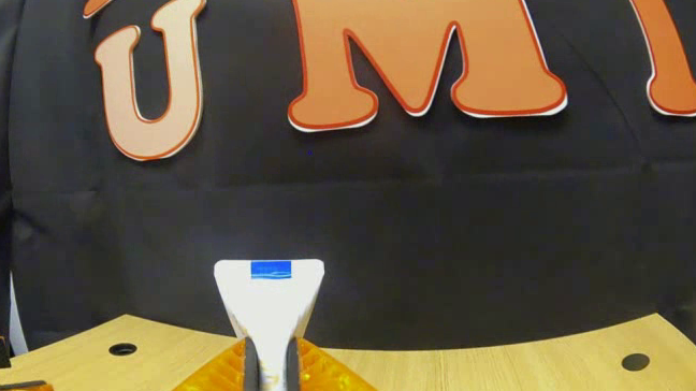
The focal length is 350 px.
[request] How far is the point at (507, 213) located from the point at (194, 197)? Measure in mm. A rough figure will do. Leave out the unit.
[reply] 509
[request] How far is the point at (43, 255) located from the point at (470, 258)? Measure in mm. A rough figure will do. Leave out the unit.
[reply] 916
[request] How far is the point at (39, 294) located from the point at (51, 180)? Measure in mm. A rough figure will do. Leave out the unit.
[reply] 324
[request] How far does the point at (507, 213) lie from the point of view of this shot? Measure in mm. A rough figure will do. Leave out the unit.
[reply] 452
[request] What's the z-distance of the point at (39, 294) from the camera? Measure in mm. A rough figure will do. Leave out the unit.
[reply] 527
